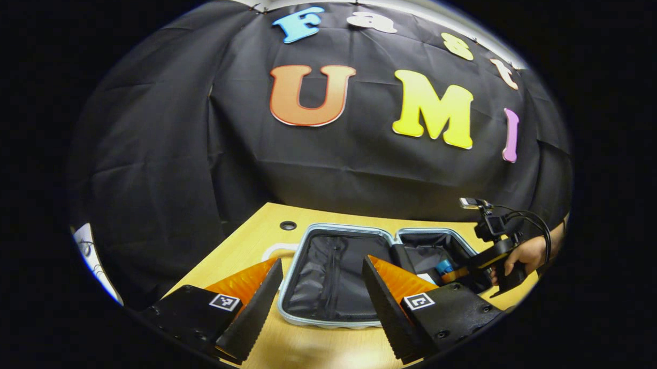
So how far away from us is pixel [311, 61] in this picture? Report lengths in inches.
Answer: 18.8 inches
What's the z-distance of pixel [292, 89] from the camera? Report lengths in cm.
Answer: 50.9 centimeters
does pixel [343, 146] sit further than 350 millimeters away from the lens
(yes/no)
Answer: yes
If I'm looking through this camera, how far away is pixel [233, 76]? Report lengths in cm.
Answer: 45.5 centimeters
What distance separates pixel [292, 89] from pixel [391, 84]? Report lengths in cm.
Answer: 34.2 centimeters
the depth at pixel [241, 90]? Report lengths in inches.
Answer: 19.1 inches
